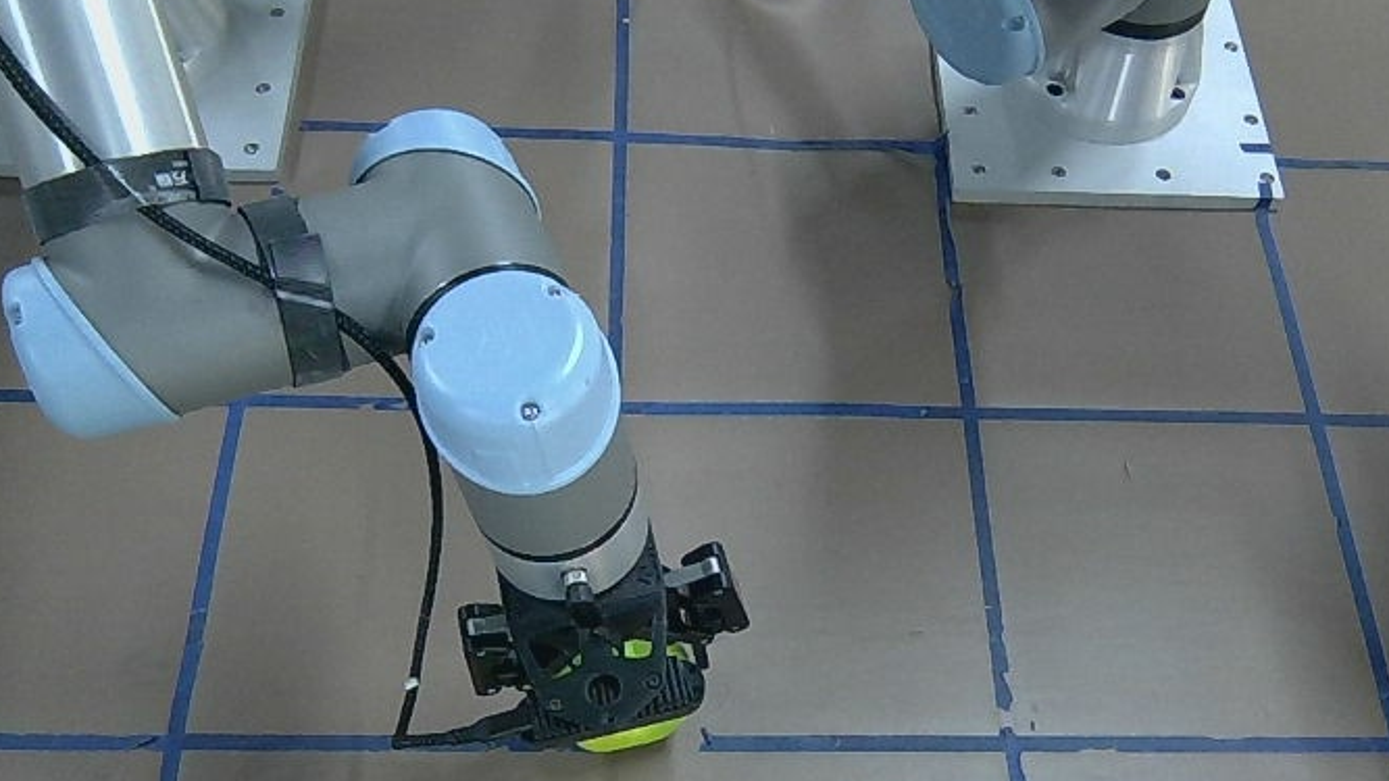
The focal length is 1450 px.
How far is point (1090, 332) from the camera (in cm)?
102.9
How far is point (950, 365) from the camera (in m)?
1.000
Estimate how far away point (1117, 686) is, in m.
0.890
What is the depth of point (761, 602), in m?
0.903
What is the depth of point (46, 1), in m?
0.560
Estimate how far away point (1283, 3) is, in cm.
120.0
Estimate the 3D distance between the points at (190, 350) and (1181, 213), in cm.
76.4
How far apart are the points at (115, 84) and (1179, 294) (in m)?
0.735
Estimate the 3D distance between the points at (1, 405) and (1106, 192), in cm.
78.8
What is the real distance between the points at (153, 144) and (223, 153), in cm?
50.3
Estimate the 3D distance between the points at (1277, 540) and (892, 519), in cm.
25.1
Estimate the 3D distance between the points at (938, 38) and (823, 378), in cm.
23.5
